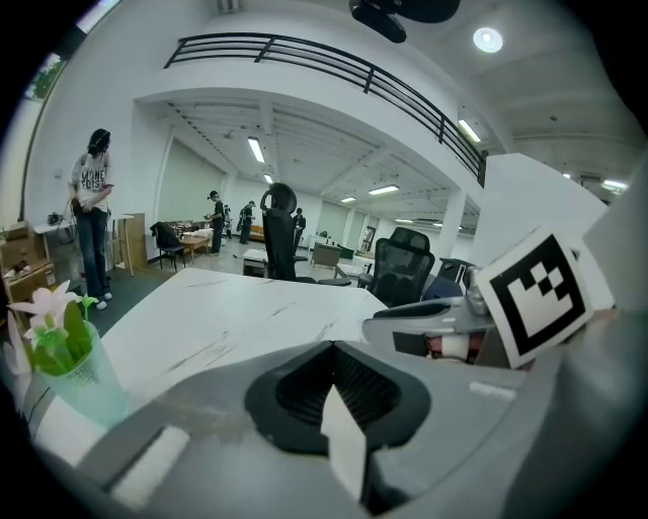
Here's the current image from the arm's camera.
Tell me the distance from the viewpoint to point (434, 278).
Close to 132.2cm.
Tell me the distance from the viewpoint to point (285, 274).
Close to 83.6cm.
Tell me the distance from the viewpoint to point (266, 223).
Close to 90.9cm.
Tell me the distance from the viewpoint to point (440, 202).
Close to 311.6cm.
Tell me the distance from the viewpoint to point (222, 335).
Close to 23.9cm.
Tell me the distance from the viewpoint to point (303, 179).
Close to 433.8cm.
